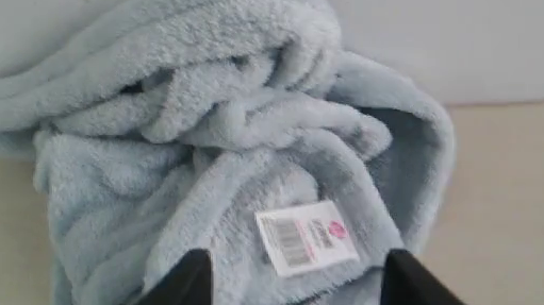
Fingertips to the towel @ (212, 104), what's the distance? Answer in millimetres.

129

Compute the lateral displacement of the white label from the center of the fingertips. Answer in millimetres. Use signs: + is right.

+4

Compute the distance along the gripper's forward axis from the finger tips to the white label. Answer in millimetres.

99

